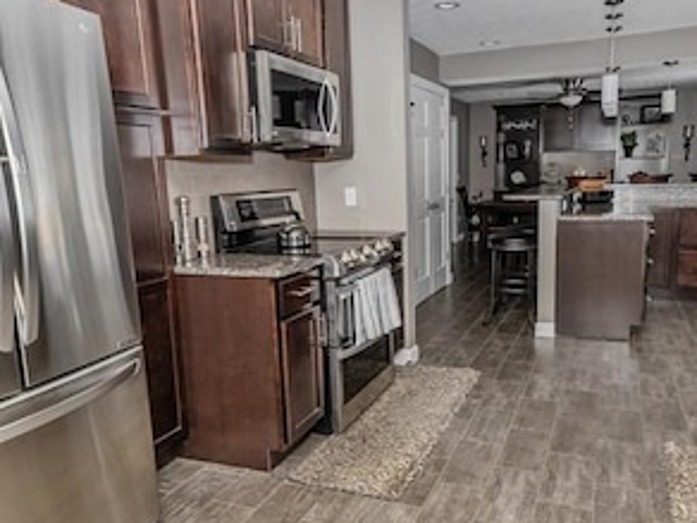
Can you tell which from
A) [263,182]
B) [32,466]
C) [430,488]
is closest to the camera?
[32,466]

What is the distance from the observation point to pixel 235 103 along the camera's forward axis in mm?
2640

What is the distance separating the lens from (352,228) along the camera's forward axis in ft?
12.9

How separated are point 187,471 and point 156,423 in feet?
0.89

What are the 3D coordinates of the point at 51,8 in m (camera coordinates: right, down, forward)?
(-0.82, -0.71, 1.73)

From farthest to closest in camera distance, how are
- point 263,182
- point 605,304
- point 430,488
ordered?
point 605,304 → point 263,182 → point 430,488

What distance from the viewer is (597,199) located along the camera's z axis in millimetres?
5519

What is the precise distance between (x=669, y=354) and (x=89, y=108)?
12.6 ft

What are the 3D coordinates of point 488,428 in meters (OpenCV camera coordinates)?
(0.75, 0.87, 2.89)

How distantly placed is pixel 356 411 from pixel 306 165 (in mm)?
1687

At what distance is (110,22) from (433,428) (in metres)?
2.29

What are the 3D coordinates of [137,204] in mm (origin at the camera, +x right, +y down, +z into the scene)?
(-855, -234, 2507)

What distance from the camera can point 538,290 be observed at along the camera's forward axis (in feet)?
14.5

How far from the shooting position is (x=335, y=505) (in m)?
2.31

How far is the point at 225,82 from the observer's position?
2.60 m

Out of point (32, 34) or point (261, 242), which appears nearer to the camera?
point (32, 34)

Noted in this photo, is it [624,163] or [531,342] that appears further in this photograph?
[624,163]

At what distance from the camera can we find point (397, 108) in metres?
3.70

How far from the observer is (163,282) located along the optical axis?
2601 mm

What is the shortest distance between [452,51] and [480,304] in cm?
258

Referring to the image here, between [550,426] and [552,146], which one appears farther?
[552,146]

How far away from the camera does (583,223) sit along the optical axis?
4.26m

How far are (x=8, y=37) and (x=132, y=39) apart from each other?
80 centimetres
